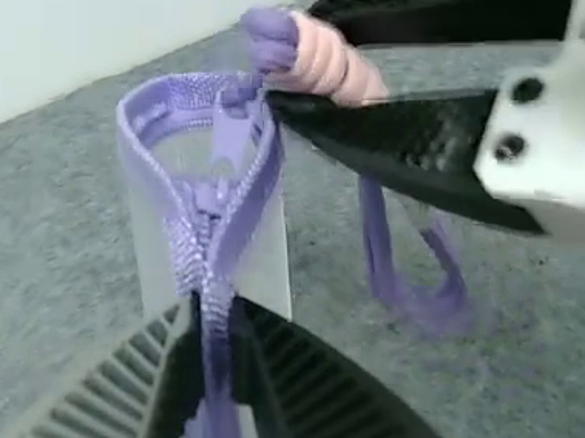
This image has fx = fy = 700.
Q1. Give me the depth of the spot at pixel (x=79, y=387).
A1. ~10.2 cm.

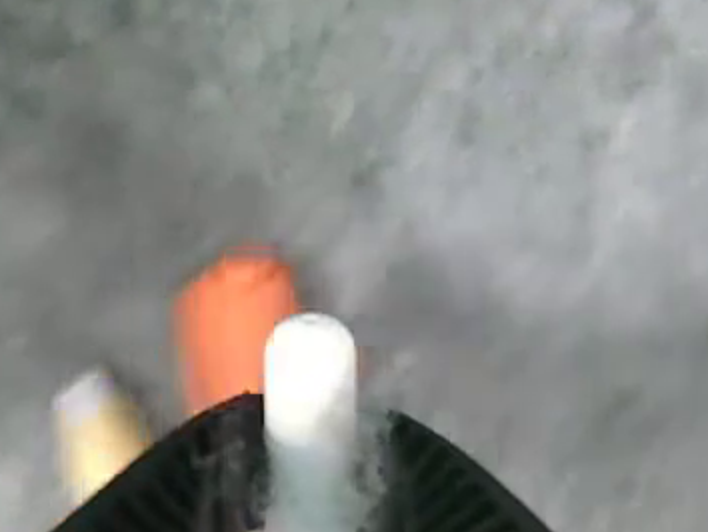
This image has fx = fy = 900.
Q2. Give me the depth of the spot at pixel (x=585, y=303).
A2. ~13.4 cm.

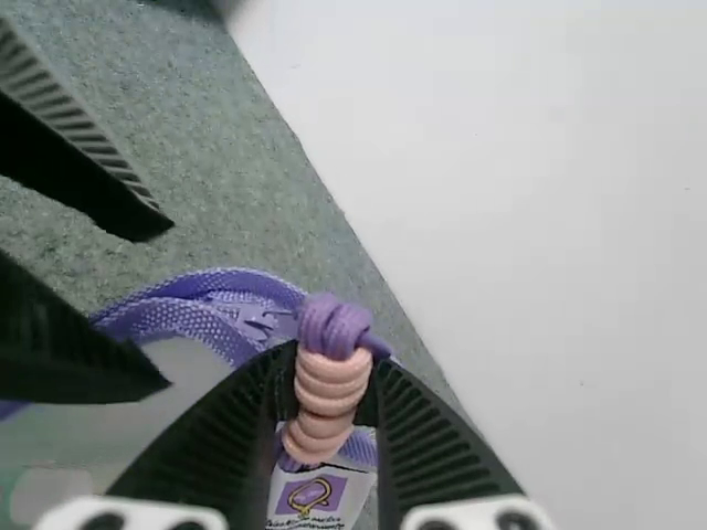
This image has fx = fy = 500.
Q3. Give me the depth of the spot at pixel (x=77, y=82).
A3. ~41.9 cm.

